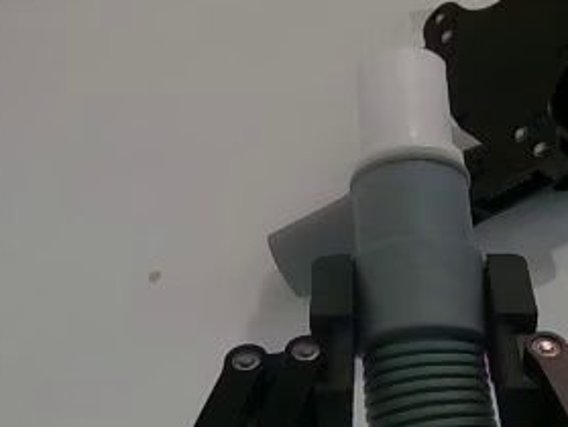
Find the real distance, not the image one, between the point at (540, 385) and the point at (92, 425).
about 191 mm
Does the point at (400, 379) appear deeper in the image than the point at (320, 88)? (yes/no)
no
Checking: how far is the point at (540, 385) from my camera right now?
about 140 mm
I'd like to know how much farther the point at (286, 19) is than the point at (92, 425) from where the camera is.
about 91 mm
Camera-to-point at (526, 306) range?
about 151 mm
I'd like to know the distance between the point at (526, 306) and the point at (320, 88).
about 209 mm
